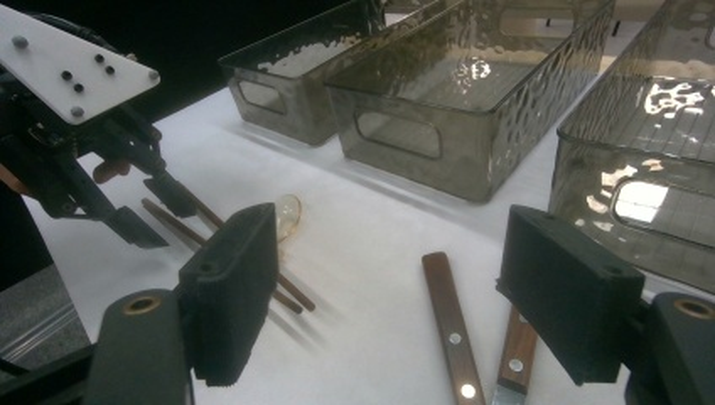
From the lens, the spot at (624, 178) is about 0.181 meters away.
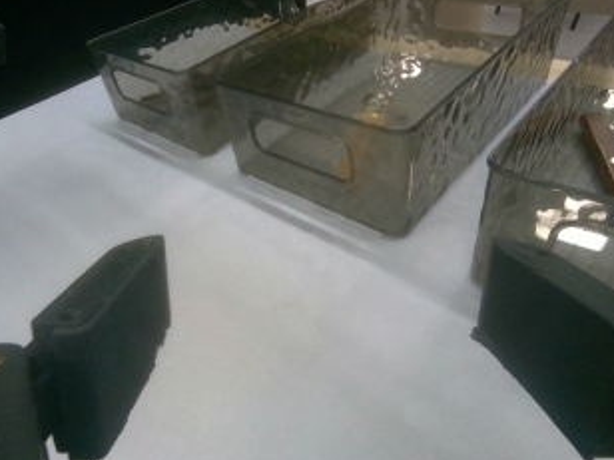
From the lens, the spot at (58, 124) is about 0.450 meters away.
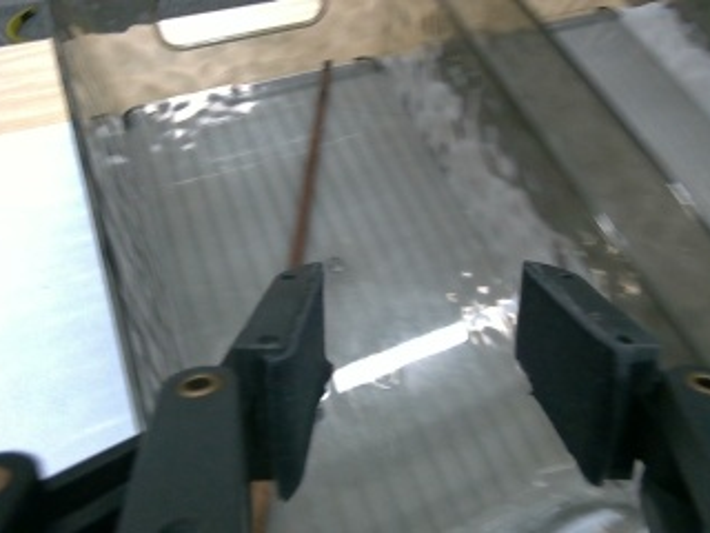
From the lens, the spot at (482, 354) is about 0.209 meters away.
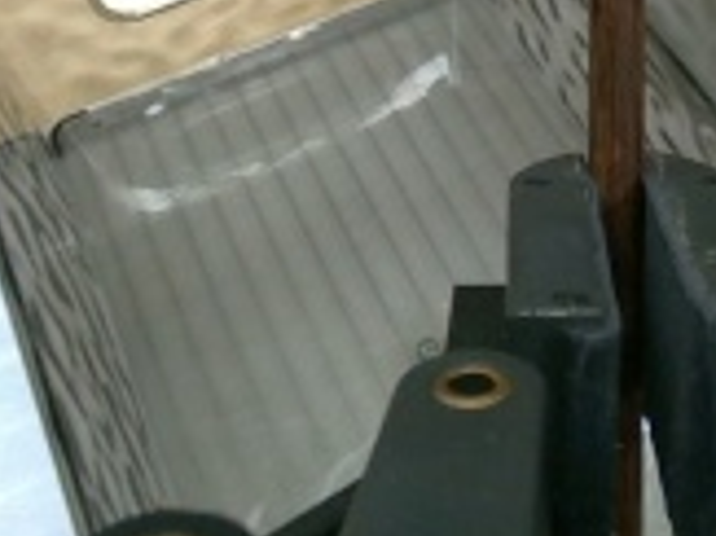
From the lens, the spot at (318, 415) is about 0.261 meters away.
